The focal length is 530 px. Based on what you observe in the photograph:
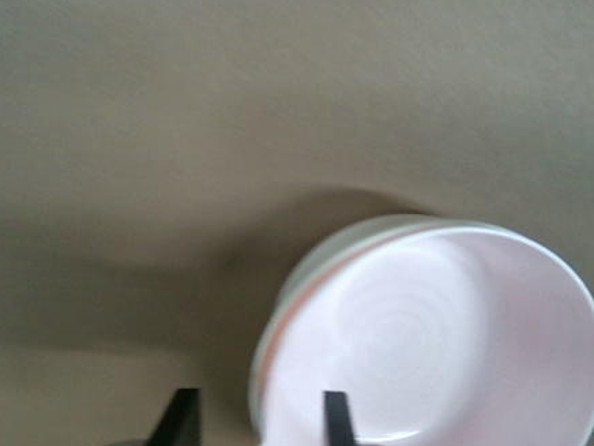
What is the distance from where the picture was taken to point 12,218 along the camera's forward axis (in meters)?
0.185

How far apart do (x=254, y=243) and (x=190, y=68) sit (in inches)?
2.56

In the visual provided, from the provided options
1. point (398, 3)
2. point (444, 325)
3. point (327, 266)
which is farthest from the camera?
point (444, 325)

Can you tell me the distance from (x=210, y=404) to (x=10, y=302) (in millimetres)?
87

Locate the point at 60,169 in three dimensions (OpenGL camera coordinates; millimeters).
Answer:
(-82, 18, -182)

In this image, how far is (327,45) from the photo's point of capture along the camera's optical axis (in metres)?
0.179

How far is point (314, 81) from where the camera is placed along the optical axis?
182 millimetres

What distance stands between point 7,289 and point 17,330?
17mm

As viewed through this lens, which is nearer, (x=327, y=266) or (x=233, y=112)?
(x=327, y=266)

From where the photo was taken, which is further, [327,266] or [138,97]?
[138,97]

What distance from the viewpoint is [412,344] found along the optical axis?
20.0cm

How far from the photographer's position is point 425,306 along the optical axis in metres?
0.196

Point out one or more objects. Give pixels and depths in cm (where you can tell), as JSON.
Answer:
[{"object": "white bowl", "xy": [323, 255]}, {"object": "pink bowl", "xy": [440, 359], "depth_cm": 20.4}]

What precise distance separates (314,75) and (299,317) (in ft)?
0.271

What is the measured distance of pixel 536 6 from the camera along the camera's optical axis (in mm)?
182

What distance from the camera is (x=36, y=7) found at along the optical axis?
166 millimetres

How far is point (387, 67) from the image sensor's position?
183mm

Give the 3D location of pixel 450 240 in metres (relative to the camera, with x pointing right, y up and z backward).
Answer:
(0.054, -0.006, -0.187)
